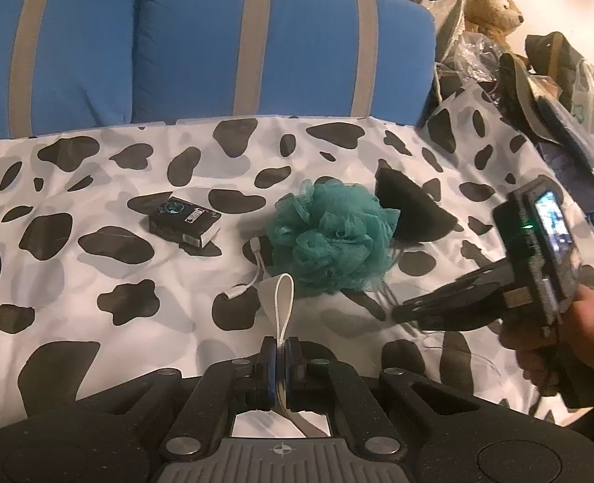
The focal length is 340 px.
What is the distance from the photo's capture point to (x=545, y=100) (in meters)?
0.579

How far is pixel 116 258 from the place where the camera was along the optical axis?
0.319 meters

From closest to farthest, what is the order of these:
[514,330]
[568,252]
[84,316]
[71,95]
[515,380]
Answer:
[568,252]
[514,330]
[84,316]
[515,380]
[71,95]

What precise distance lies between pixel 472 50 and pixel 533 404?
73.2cm

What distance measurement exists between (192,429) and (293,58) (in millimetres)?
585

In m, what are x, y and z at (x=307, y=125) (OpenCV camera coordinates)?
(0.021, -0.207, 0.577)

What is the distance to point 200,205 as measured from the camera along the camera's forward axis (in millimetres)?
422

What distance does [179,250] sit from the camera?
35.4cm

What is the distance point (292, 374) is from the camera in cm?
10.2

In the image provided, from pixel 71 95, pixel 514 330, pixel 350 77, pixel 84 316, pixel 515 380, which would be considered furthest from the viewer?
pixel 350 77

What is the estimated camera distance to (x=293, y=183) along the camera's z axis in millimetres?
495

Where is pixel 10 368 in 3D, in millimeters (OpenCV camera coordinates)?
(-241, 102, 191)

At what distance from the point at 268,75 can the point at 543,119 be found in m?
0.608

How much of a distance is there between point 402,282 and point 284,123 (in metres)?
0.346

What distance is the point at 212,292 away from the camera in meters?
0.319

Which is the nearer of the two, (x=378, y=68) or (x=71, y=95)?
(x=71, y=95)

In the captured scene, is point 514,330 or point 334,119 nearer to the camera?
point 514,330

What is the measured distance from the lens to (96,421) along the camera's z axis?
2.23 inches

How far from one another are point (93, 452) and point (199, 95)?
0.557 m

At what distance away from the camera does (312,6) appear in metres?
0.493

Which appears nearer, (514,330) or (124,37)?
(514,330)

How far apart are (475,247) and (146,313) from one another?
1.481ft

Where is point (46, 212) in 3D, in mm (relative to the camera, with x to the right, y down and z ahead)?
(-308, -42, 333)
